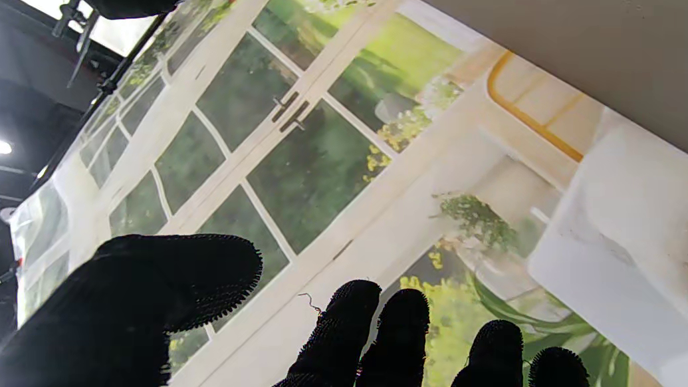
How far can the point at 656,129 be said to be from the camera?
0.39 metres

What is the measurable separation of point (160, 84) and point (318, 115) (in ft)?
1.77

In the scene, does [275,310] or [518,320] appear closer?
[518,320]

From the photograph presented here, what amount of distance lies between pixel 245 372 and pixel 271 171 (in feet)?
1.05

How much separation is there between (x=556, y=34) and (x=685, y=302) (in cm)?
30.0

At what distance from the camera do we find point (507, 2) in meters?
0.42

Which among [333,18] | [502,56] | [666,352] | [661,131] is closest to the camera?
[666,352]

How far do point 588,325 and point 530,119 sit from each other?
0.819 ft

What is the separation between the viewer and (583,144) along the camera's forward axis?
41.9cm

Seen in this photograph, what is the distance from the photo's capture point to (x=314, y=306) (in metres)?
0.49

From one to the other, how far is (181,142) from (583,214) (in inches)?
29.86

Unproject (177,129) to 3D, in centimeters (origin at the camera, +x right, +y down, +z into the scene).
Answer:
(-37.3, -14.2, 83.8)

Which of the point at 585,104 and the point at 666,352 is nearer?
the point at 666,352

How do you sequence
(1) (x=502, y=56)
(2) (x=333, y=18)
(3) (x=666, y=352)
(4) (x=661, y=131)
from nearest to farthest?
1. (3) (x=666, y=352)
2. (4) (x=661, y=131)
3. (1) (x=502, y=56)
4. (2) (x=333, y=18)

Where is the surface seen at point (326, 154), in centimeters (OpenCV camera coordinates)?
(-2.8, -6.1, 58.6)

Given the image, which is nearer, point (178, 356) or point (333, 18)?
point (178, 356)

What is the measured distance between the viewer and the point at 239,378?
49.9cm

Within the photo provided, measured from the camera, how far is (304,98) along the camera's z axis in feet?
2.17

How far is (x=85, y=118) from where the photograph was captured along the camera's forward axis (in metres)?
1.11

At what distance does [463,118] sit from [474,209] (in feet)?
0.43

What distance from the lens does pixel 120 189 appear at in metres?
0.88

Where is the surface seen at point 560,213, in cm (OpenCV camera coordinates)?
(24.3, 2.2, 40.0)

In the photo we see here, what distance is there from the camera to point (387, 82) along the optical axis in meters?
0.58
